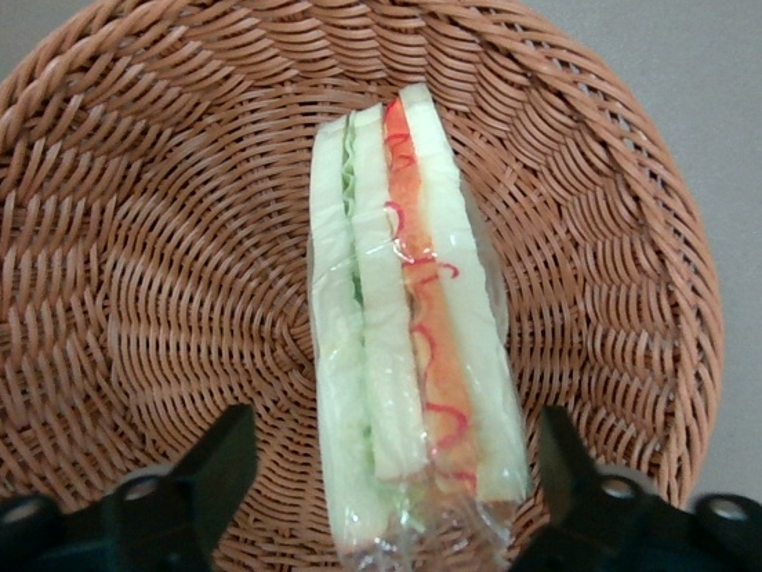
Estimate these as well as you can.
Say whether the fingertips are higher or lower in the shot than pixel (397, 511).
Higher.
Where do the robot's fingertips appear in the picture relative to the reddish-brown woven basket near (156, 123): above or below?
Below.
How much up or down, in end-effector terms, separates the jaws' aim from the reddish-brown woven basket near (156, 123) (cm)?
9.3 cm up.
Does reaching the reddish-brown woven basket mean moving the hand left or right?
Left.
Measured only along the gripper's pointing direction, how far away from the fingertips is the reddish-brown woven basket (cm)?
7.1 cm.
